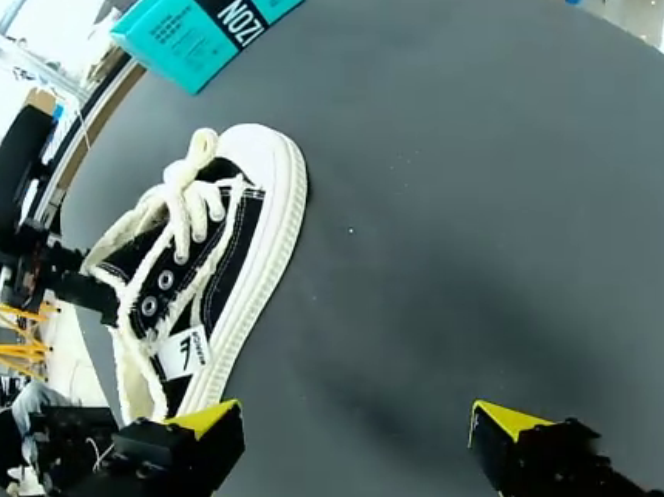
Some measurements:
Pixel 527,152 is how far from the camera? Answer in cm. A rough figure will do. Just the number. 19
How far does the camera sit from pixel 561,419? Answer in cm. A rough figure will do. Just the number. 13
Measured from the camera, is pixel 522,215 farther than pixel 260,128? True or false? False.
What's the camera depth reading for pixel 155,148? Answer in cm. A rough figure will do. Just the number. 39
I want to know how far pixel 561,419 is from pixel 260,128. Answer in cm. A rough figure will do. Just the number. 28
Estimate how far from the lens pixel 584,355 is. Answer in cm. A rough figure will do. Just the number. 14
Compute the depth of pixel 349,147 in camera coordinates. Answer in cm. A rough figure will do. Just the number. 25
